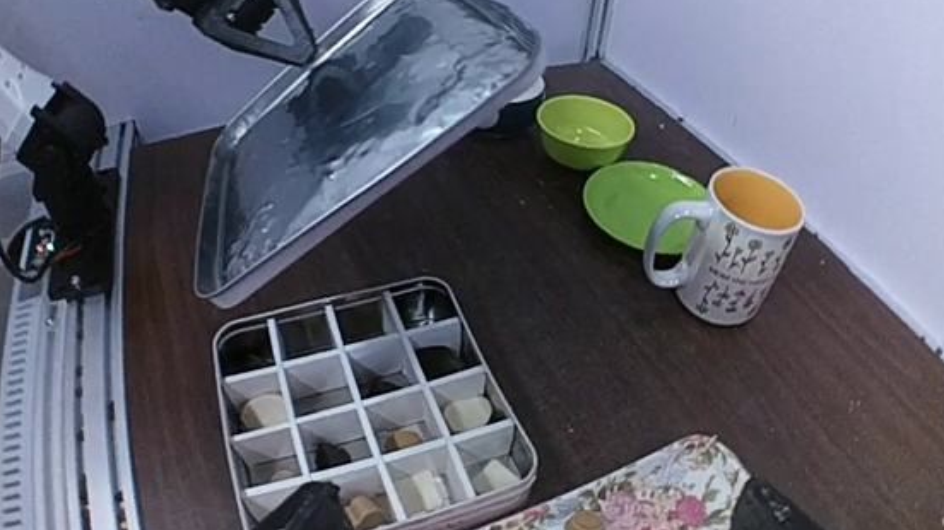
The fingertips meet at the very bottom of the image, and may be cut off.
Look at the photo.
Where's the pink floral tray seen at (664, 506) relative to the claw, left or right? The pink floral tray seen at (664, 506)? right.
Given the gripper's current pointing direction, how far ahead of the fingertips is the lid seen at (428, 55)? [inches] 8.5 inches from the fingertips.
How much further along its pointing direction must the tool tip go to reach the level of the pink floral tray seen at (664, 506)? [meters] Still 0.181 meters.
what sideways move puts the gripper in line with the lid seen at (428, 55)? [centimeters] Something like 5.0 centimeters left.
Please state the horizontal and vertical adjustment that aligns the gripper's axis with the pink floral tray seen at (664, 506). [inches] Go 3.7 inches right and 9.8 inches down.
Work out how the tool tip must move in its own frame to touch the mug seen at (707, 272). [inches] Go 5.9 inches right, 6.1 inches down and 13.7 inches forward.
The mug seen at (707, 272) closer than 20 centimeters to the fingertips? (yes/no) no
